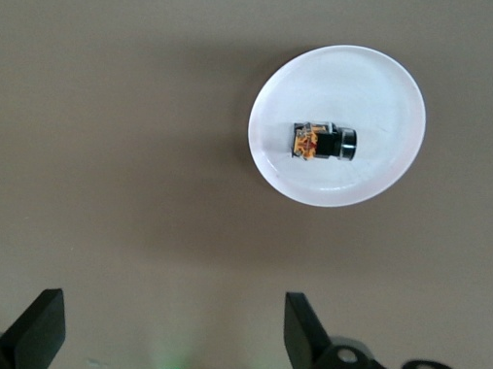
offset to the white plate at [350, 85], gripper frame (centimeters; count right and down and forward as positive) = (+17.0, -11.5, +24.8)
